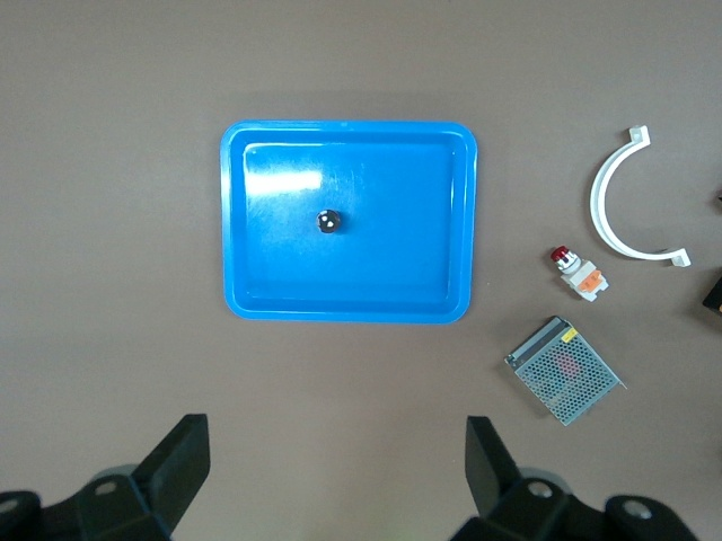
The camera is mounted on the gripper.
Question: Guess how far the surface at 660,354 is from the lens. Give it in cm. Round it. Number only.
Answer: 63

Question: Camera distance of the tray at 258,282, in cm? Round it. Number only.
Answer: 62

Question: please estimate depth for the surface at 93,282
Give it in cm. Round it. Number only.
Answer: 63

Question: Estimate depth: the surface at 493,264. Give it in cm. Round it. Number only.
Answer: 61

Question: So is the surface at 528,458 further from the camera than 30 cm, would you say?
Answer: yep

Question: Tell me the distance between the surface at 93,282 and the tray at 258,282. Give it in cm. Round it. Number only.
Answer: 24

